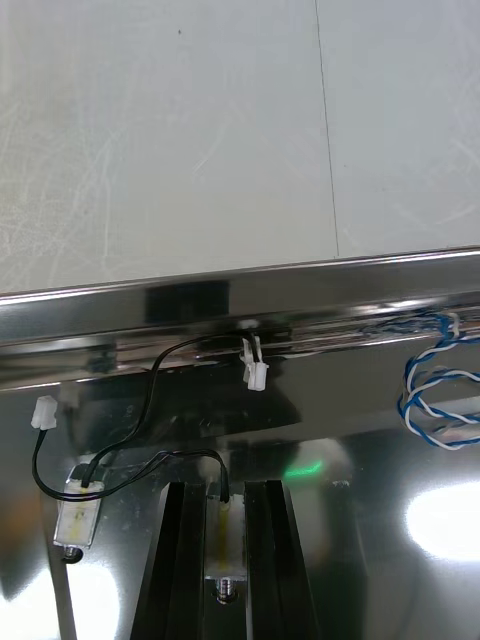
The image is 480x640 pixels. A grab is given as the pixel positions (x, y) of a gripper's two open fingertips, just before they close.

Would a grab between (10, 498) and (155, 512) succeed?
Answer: Yes

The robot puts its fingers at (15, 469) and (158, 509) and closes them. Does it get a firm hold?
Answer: Yes

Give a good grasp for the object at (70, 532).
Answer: [[31, 481], [141, 498]]

